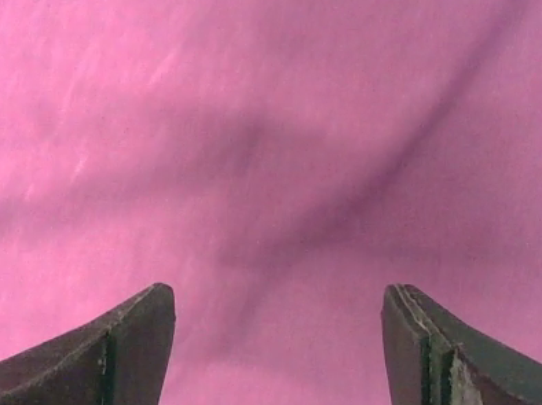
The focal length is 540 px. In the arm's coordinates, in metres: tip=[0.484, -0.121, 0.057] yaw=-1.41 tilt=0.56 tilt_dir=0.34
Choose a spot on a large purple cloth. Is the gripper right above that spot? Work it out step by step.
Large purple cloth: pixel (279, 109)
Spot straight below the gripper: (292, 242)
Gap right in the picture ≈ -0.004 m
Gap up in the picture ≈ 0.045 m
Picture right, in the arm's axes = (cos(yaw), sin(yaw)) = (cos(-1.41), sin(-1.41)) = (0.160, -0.987)
Picture up, in the arm's axes = (-sin(yaw), cos(yaw)) = (0.987, 0.160)
Move = gap right × picture right + gap up × picture up = -0.004 × (0.160, -0.987) + 0.045 × (0.987, 0.160) = (0.044, 0.011) m
New position = tip + move = (0.484, -0.121) + (0.044, 0.011) = (0.528, -0.110) m
Length of the move = √(0.044² + 0.011²) = 0.045 m
Lined up (within 0.02 m)? 0.045 ≥ 0.02, so no
